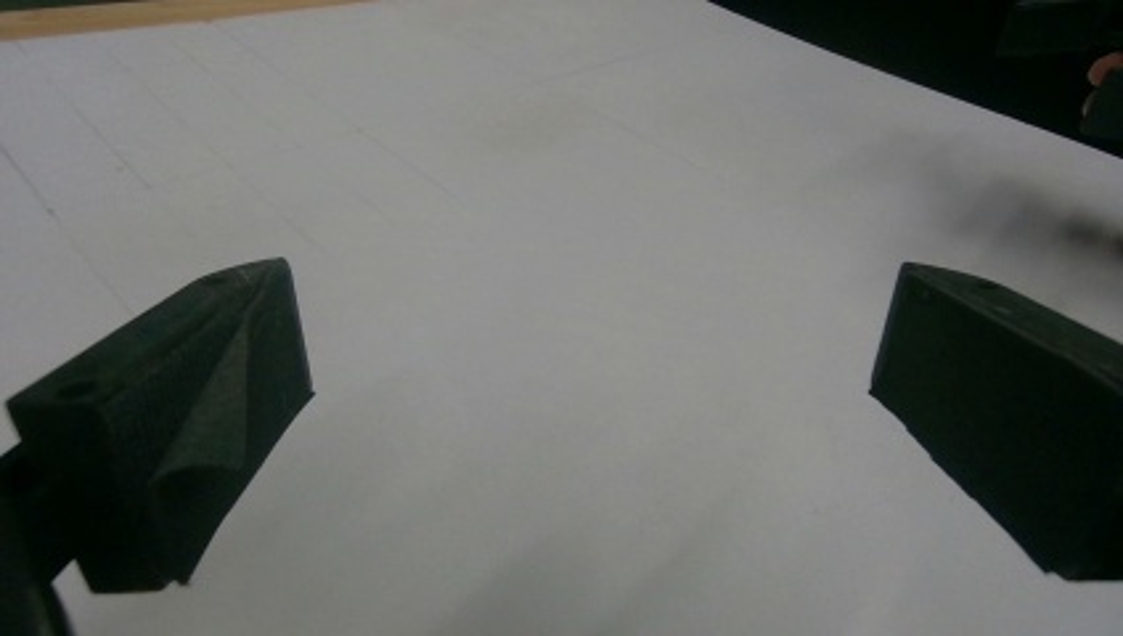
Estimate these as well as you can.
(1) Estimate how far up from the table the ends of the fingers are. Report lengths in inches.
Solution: 3
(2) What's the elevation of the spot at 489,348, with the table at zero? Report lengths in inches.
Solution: 0
